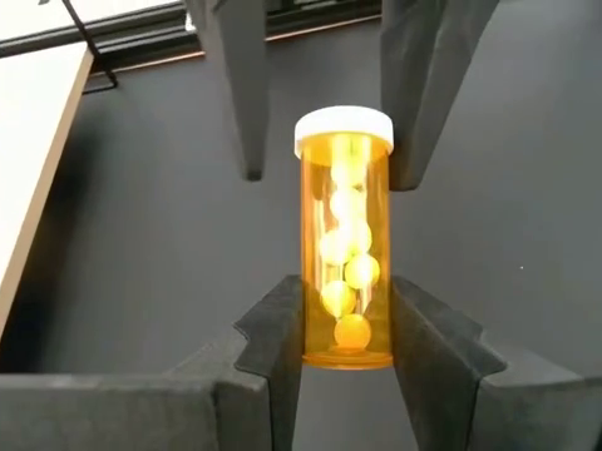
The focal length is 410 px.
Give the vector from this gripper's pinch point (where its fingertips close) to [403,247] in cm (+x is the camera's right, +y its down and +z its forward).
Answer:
(5.1, -0.7, 13.9)

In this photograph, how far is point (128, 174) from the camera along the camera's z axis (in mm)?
321

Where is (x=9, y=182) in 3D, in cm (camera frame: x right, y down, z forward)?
(-19.5, -2.9, 27.2)

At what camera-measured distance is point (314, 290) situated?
0.316 feet

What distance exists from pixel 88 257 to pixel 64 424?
0.278 metres

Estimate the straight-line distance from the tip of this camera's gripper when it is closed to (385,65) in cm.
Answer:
7.2

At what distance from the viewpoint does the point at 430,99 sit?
3.98 inches

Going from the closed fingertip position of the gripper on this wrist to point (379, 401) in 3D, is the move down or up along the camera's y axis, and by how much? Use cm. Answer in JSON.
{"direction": "down", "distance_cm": 6.8}

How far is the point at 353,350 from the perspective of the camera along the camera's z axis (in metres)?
0.090

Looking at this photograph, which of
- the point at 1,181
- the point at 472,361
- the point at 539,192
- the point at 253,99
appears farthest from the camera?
the point at 1,181

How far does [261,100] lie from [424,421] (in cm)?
7.5

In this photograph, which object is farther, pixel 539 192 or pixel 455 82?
pixel 539 192

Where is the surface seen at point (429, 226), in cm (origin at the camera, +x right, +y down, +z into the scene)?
(8.0, 0.0, 25.3)

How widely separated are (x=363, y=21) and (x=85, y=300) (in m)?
0.337

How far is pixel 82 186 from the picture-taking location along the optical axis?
1.057ft

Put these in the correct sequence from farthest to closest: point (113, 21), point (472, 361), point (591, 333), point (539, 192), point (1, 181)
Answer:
point (113, 21)
point (1, 181)
point (539, 192)
point (591, 333)
point (472, 361)

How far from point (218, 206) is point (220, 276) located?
0.056 m

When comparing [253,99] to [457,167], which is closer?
[253,99]

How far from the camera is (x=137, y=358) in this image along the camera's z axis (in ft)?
0.772

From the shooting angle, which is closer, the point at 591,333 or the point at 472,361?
the point at 472,361

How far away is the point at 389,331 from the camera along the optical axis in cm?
9.6

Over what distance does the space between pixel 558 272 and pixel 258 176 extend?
0.668 feet

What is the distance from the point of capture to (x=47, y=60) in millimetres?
352

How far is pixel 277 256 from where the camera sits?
0.258 meters

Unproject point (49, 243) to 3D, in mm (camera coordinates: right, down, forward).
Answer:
(-183, 13, 295)

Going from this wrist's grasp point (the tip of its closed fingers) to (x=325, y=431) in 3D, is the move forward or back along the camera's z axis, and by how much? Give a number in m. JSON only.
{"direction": "forward", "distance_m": 0.089}

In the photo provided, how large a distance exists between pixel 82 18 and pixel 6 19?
0.112 metres
